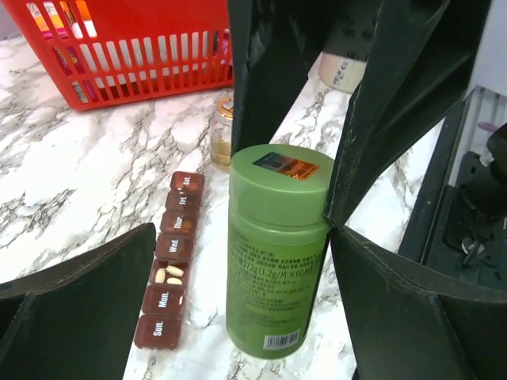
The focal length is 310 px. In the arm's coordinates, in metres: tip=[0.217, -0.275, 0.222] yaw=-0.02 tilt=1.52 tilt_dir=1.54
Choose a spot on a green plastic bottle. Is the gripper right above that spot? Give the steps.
Green plastic bottle: at (277, 253)
Going straight down, the gripper lands at: (242, 232)
Error right in the image ≈ 0.014 m
Error up in the image ≈ -0.017 m
Image right, in the arm's axes = (cos(yaw), sin(yaw)) = (cos(-0.02), sin(-0.02)) = (1.000, -0.020)
Image up, in the arm's axes = (-sin(yaw), cos(yaw)) = (0.020, 1.000)
Move = error right × image right + error up × image up = 0.014 × (1.000, -0.020) + (-0.017) × (0.020, 1.000) = (0.014, -0.017) m
Goal = tip + move = (0.217, -0.275) + (0.014, -0.017) = (0.231, -0.292) m
Length of the move = √(0.014² + (-0.017)²) = 0.022 m
Lined up (within 0.02 m)? 0.022 ≥ 0.02, so no
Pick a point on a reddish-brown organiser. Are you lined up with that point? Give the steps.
Reddish-brown organiser: at (174, 261)
Going straight down, the gripper lands at: (242, 232)
Error right in the image ≈ -0.058 m
Error up in the image ≈ 0.065 m (as if seen from straight overhead; perspective puts the point's pixel below the landing spot)
Image right, in the arm's axes = (cos(yaw), sin(yaw)) = (cos(-0.02), sin(-0.02)) = (1.000, -0.020)
Image up, in the arm's axes = (-sin(yaw), cos(yaw)) = (0.020, 1.000)
Move = error right × image right + error up × image up = -0.058 × (1.000, -0.020) + 0.065 × (0.020, 1.000) = (-0.057, 0.066) m
Goal = tip + move = (0.217, -0.275) + (-0.057, 0.066) = (0.160, -0.209) m
Length of the move = √((-0.057)² + 0.066²) = 0.087 m
Lined up (within 0.02 m)? 0.087 ≥ 0.02, so no
